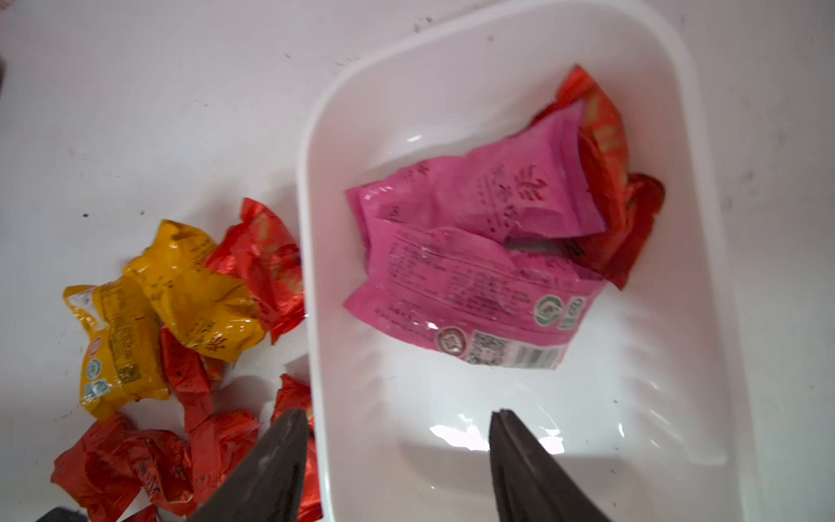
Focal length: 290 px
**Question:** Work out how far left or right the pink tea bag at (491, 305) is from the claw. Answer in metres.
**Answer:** right: 0.039 m

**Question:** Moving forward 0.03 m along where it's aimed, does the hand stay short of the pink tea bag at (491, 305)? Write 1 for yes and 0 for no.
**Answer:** 1

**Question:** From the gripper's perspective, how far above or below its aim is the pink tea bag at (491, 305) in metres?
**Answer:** up: 0.010 m

